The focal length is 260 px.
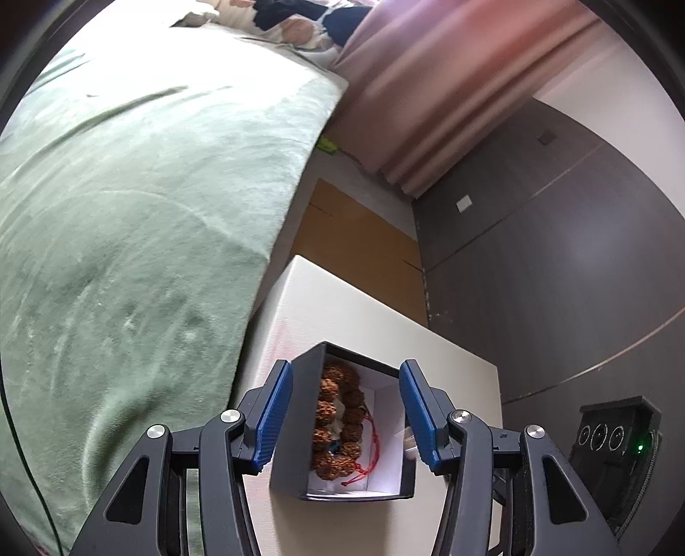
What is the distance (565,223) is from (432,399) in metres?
1.023

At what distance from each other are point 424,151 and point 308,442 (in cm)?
155.9

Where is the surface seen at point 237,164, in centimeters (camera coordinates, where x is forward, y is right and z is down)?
(30.7, -14.7, -18.1)

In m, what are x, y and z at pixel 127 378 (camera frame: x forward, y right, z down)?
(0.136, -0.157, 0.059)

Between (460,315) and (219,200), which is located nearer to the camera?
(219,200)

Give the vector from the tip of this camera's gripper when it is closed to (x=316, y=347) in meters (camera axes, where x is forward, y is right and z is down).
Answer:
(0.060, -0.021, 0.003)

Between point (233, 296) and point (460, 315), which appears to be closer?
point (233, 296)

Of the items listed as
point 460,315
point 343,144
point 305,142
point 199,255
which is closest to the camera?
point 199,255

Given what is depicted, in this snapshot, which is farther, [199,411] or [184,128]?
[184,128]

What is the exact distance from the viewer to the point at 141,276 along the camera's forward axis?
0.572 ft

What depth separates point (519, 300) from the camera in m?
0.782

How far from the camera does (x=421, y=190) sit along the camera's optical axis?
5.144 ft

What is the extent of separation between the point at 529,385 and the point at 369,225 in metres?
0.981

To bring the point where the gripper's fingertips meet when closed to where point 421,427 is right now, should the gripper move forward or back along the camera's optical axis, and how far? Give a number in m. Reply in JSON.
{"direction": "back", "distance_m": 0.049}

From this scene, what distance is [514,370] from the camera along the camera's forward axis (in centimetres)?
69.9

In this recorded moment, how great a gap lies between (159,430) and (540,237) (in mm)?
1101

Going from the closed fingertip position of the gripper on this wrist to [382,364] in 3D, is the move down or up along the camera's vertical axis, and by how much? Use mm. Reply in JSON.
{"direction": "down", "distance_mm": 23}

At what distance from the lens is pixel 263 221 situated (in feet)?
0.957

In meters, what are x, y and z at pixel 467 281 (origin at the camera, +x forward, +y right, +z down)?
(1.037, 0.522, -0.063)

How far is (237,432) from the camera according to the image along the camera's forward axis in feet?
0.234

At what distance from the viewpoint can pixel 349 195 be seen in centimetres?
128.1

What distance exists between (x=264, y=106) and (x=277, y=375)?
0.563 metres

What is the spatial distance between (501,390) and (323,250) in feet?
2.647

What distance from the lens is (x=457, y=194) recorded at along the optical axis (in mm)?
1303

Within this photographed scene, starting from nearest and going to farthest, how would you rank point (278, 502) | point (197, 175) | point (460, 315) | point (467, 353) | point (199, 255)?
point (278, 502) < point (199, 255) < point (197, 175) < point (467, 353) < point (460, 315)

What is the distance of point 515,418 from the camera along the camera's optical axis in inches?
24.28

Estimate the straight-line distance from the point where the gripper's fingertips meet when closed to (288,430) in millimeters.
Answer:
85
